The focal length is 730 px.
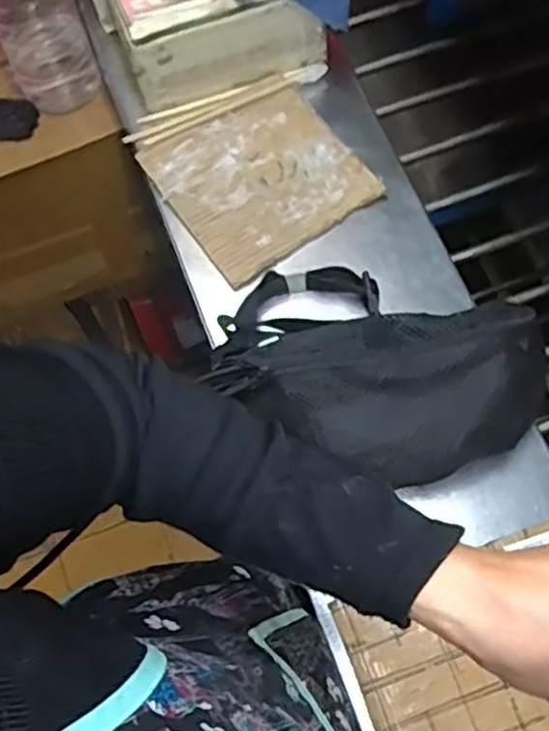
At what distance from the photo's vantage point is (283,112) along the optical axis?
77.5cm

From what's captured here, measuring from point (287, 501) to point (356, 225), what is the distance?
0.459 m

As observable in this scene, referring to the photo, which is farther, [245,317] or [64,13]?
[64,13]

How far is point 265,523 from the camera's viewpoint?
320 mm

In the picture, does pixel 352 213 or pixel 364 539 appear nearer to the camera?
pixel 364 539

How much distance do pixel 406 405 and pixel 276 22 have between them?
418 millimetres

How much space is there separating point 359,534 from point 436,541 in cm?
3.4

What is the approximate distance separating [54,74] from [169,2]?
0.791 ft

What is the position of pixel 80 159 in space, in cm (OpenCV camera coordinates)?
(-22.5, -23.4, 90.5)

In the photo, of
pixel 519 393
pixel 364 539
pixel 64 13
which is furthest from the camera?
pixel 64 13

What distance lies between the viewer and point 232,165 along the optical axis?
75.2 cm

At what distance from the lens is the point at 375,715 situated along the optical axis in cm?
53.0

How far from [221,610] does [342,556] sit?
168 mm

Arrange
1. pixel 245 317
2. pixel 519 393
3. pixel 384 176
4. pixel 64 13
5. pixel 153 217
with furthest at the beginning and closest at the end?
1. pixel 153 217
2. pixel 64 13
3. pixel 384 176
4. pixel 245 317
5. pixel 519 393

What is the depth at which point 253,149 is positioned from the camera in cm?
76.4

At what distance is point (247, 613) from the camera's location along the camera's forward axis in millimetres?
449

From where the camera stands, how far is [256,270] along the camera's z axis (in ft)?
2.316

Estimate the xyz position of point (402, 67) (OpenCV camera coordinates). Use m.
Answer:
(0.145, -0.327, 0.864)

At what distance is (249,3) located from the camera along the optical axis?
724mm

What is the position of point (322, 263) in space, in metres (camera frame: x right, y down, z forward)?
(0.047, -0.092, 0.703)

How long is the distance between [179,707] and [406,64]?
79.2cm

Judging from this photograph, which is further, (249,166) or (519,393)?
(249,166)

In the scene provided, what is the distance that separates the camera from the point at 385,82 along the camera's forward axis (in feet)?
2.826
